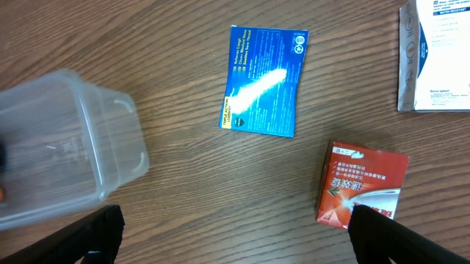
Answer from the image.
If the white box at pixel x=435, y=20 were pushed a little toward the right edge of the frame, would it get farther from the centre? Yes
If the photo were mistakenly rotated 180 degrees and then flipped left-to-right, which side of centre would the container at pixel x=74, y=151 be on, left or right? Left
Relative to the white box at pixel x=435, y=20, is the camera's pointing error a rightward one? No
